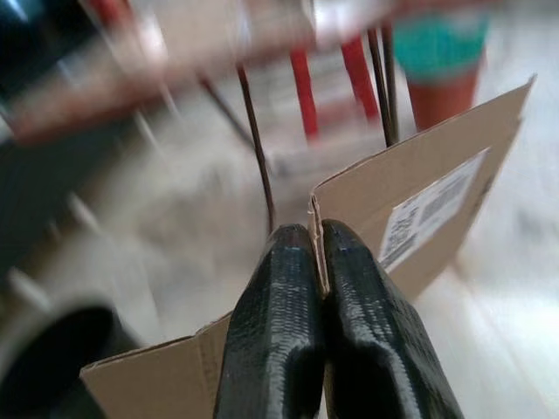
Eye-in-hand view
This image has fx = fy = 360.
The camera is separated from the surface at (220, 58) by 44.2 cm.
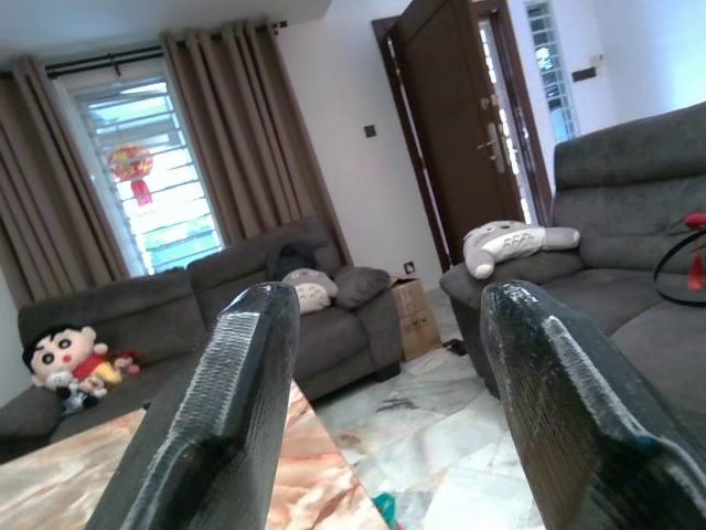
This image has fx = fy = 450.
The camera is separated from the surface at (286, 379) by 8.4 cm.
